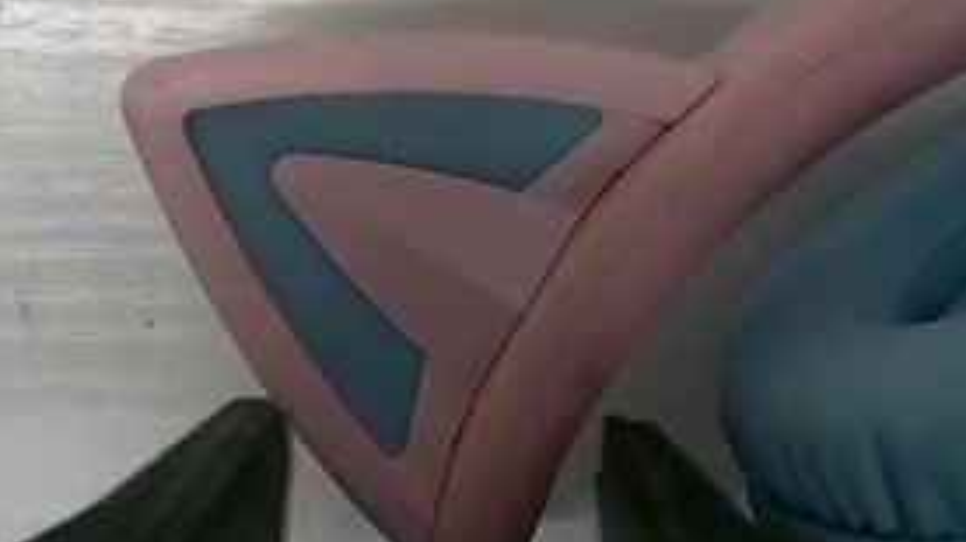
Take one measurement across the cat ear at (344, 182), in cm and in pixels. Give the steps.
Actual size ≈ 3.7 cm
Edges: (150, 64), (530, 296)
Apparent size = √((530 − 150)² + (296 − 64)²) = 445 px
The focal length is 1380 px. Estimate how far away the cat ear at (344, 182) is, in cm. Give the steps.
Distance from the camera = focal length × actual size / apparent size = 1380 × 3.7 / 445 = 11.5 cm
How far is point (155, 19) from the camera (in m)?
0.164
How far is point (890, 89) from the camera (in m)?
0.109
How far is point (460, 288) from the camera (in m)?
0.115
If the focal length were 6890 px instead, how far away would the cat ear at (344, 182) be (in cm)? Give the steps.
Distance from the camera = focal length × actual size / apparent size = 6890 × 3.7 / 445 = 57.3 cm
